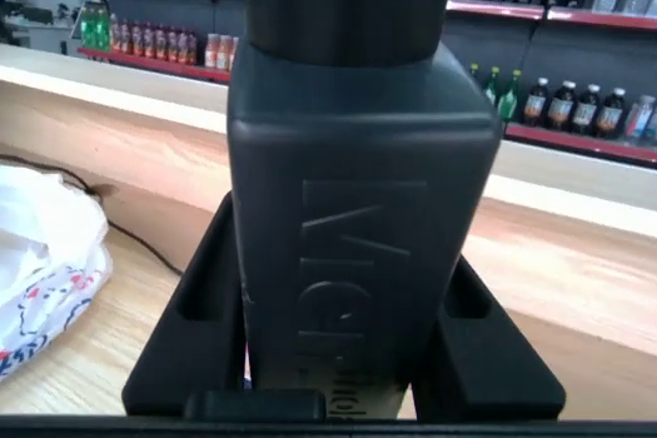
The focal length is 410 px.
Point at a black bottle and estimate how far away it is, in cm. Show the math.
Position in the image: (562, 101)
Edge pixels: (554, 129), (568, 81)
Apparent size = √((568 − 554)² + (129 − 81)²) = 50 px
True size ≈ 19.1 cm
Depth = focal length × true size / apparent size = 410 × 19.1 / 50 = 156.6 cm
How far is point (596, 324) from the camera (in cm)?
42.8
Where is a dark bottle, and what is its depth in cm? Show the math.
Position in the image: (357, 180)
Edge pixels: (233, 203), (477, 203)
Apparent size = 477 − 233 = 244 px
True size ≈ 3.5 cm
Depth = focal length × true size / apparent size = 410 × 3.5 / 244 = 5.9 cm
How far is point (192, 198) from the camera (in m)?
0.610
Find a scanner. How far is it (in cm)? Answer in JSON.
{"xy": [332, 287], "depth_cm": 6.9}
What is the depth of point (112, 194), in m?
0.628
